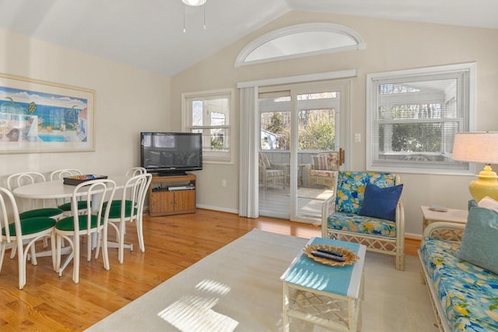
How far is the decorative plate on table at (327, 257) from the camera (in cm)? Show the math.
Edge pixels: (303, 251), (358, 259)
Actual size ≈ 37.6 cm
Apparent size = √((358 − 303)² + (259 − 251)²) = 56 px
Focal length ≈ 280 px
Depth = focal length × actual size ÷ apparent size = 280 × 37.6 ÷ 56 = 188.0 cm
